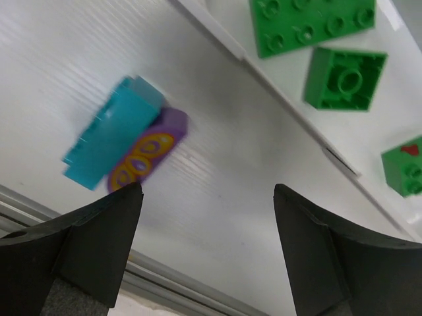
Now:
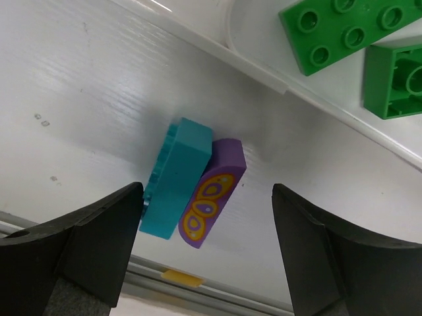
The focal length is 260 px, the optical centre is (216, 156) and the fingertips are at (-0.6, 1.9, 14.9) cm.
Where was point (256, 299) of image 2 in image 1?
[182, 281]
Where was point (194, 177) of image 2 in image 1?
[136, 129]
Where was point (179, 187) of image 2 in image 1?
[120, 136]
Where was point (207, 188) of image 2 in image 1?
[145, 145]
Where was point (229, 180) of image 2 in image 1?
[168, 141]
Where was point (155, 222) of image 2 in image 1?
[83, 169]
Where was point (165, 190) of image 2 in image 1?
[105, 136]
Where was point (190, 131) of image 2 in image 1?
[143, 88]
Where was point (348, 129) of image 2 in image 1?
[285, 113]
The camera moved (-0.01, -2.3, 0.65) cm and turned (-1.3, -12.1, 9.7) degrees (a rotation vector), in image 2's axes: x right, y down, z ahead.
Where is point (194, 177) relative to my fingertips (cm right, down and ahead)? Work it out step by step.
Same point in image 1: (136, 129)
Lens distortion: small
With the camera's turn undone = (136, 129) rotated by (1.3, 12.1, -9.7) degrees = (189, 133)
Shift in y = 133 - 177 = -44 px
Pixels from centre = 133 - 156 = -23 px
Depth = (focal length * move down - pixels from centre * move ahead) / shift = (260 * (-2.3) - (-23) * 0.65) / (-44) = (-598 - (-14.95)) / (-44) = -583.05 / (-44) = 13.3 cm
Right of the camera = (x - centre x) * depth / focal length = (194 - 216) * 13.3 / 260 = -1.1 cm
Down from the camera = (y - centre y) * depth / focal length = (177 - 156) * 13.3 / 260 = 1.1 cm
From the fingertips = (right, down, depth) - fingertips = (-1.1, 1.1, 13.3) - (-0.6, 1.9, 14.9) = (-0.5, -0.8, -1.6) cm
Would the fingertips close on that exact spot? no
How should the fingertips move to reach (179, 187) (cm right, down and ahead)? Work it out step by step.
Same point in image 1: (120, 136)
Lens distortion: small
With the camera's turn undone = (120, 136) rotated by (1.3, 12.1, -9.7) degrees = (176, 142)
Shift in y = 142 - 187 = -45 px
Pixels from centre = 142 - 156 = -14 px
Depth = (focal length * move down - pixels from centre * move ahead) / shift = (260 * (-2.3) - (-14) * 0.65) / (-45) = (-598 - (-9.1)) / (-45) = -588.9 / (-45) = 13.1 cm
Right of the camera = (x - centre x) * depth / focal length = (179 - 216) * 13.1 / 260 = -1.9 cm
Down from the camera = (y - centre y) * depth / focal length = (187 - 156) * 13.1 / 260 = 1.6 cm
From the fingertips = (right, down, depth) - fingertips = (-1.9, 1.6, 13.1) - (-0.6, 1.9, 14.9) = (-1.3, -0.3, -1.8) cm
Would the fingertips close on that exact spot? maybe
